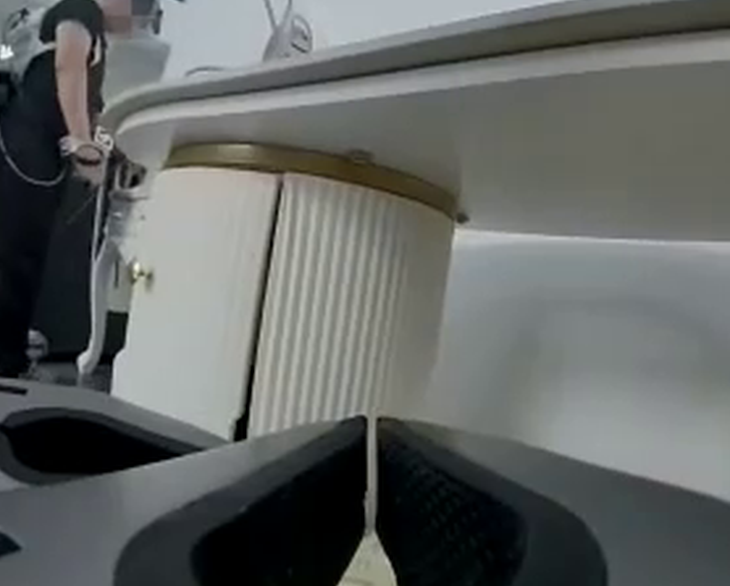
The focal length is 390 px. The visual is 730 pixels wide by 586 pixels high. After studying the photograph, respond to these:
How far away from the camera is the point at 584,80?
0.152 metres

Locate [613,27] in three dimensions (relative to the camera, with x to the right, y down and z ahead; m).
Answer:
(0.107, -0.110, 0.128)

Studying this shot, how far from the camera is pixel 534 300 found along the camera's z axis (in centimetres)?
65.9

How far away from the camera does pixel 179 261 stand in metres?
0.348

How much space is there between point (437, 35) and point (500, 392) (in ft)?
2.138

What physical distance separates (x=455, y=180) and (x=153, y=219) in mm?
309

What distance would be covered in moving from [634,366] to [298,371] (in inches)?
20.38

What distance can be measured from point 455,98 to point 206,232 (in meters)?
0.243

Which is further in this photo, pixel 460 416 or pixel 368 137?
pixel 460 416

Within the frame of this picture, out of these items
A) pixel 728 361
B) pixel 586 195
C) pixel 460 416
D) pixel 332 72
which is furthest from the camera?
pixel 460 416

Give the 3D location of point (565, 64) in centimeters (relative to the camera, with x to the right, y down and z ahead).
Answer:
(9.3, -10.2, 14.9)

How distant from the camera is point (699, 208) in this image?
0.302 meters

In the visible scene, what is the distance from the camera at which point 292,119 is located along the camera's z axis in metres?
0.264

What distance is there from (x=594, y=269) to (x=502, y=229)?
166mm

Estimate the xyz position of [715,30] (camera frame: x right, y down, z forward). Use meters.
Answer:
(0.145, -0.101, 0.106)

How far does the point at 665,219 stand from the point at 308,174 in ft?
1.264

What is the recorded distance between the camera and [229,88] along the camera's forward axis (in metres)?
0.254

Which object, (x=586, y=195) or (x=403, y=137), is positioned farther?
(x=586, y=195)

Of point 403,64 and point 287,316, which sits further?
point 287,316

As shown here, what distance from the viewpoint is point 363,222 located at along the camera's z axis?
1.170 ft

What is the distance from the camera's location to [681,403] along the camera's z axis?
0.504m

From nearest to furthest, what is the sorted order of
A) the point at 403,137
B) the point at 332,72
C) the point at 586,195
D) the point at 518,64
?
the point at 518,64, the point at 332,72, the point at 403,137, the point at 586,195

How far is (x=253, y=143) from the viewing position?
0.327m
